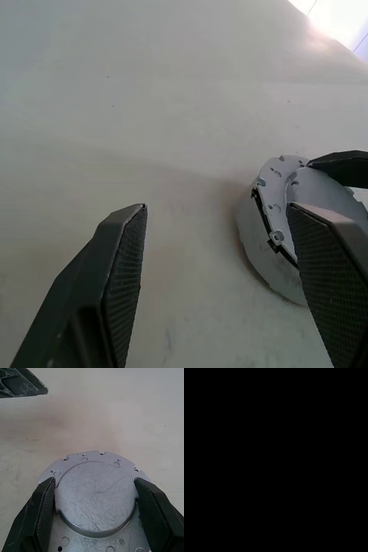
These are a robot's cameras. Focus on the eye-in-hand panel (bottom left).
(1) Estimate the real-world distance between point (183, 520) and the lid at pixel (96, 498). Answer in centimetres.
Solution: 4.5
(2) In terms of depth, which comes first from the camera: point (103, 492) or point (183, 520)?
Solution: point (183, 520)
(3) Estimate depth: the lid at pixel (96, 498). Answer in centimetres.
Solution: 9.3
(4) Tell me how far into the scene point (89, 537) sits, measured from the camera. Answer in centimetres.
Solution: 8.1
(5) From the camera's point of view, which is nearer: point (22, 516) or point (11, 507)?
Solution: point (22, 516)
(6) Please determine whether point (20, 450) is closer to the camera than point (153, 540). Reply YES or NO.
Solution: NO
